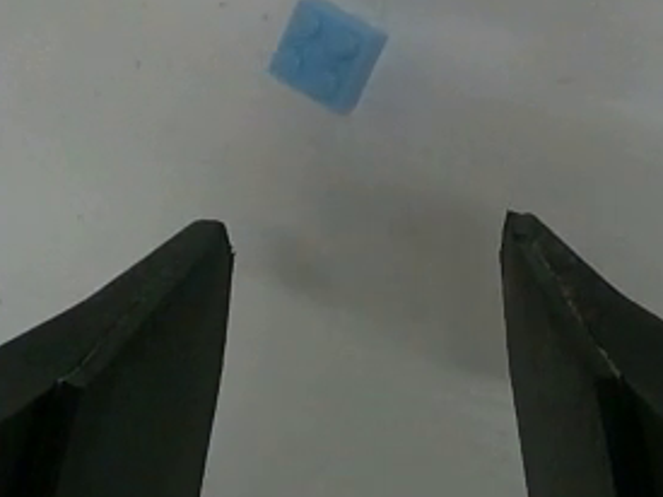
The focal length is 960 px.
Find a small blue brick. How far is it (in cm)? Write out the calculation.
Pixel: (326, 59)
Edges: (285, 33), (369, 75)
Size in the image = √((369 − 285)² + (75 − 33)²) = 94 px
Physical size ≈ 1.8 cm
Depth = focal length × physical size / size in the image = 960 × 1.8 / 94 = 18.4 cm
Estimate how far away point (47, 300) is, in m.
0.210
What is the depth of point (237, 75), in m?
0.192
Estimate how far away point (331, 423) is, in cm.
19.2
